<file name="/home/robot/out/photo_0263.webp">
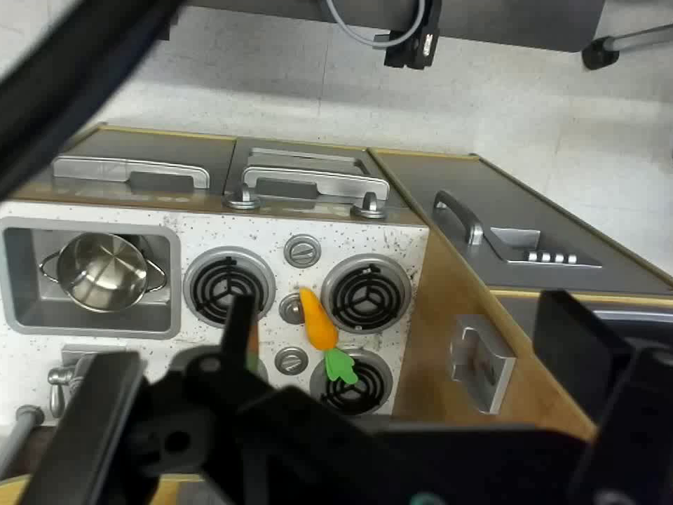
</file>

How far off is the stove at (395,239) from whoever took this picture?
The stove at (395,239) sits about 0.743 metres away.
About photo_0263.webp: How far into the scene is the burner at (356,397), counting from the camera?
About 0.832 metres.
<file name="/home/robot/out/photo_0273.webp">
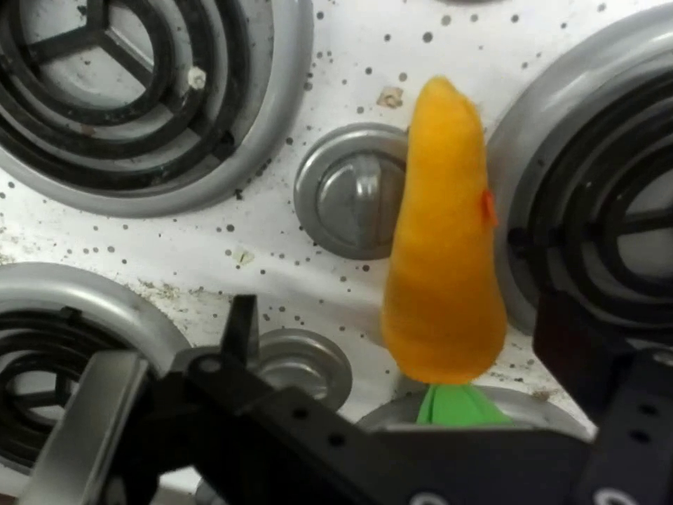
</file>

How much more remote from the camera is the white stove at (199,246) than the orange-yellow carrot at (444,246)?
It's 0.047 metres deeper.
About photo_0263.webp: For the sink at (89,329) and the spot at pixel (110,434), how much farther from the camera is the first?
The sink at (89,329) sits 0.663 metres further back.
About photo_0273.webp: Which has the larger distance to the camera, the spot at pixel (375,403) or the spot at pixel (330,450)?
the spot at pixel (375,403)
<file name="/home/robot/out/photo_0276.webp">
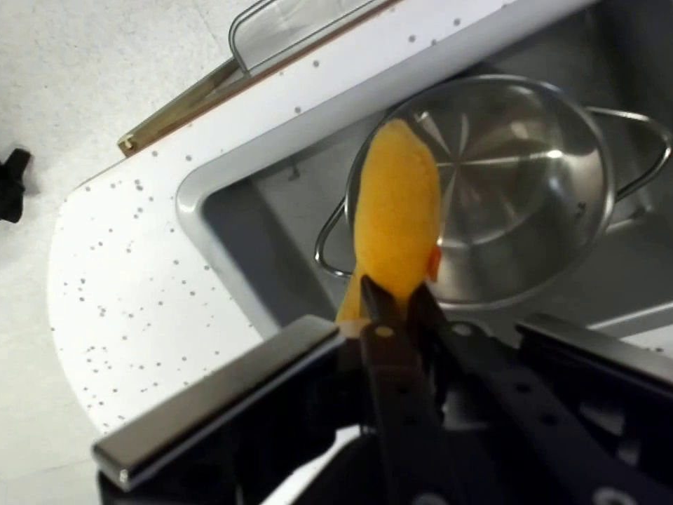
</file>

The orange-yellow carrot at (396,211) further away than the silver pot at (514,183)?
No.
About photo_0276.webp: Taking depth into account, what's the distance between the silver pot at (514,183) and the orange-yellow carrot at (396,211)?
Best guess: 0.138 metres.
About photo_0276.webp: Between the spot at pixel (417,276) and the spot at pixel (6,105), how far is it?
Looks like 0.958 metres.
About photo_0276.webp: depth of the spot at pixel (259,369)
Estimated at 0.106 metres.
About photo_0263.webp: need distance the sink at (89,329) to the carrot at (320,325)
About 0.344 metres, straight-line.
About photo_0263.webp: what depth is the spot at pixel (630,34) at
Its depth is about 1.211 metres.
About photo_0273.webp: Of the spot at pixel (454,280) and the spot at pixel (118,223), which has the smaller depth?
The spot at pixel (454,280) is nearer the lens.
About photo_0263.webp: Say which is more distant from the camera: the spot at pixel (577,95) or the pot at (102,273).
The spot at pixel (577,95) is more distant.
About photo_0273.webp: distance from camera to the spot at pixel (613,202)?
0.175 metres.
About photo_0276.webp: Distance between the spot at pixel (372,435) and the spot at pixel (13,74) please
About 0.973 metres, straight-line.
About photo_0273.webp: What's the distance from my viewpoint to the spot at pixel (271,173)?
Roughly 0.192 metres from the viewpoint.
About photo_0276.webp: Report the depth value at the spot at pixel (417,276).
0.152 metres or so.
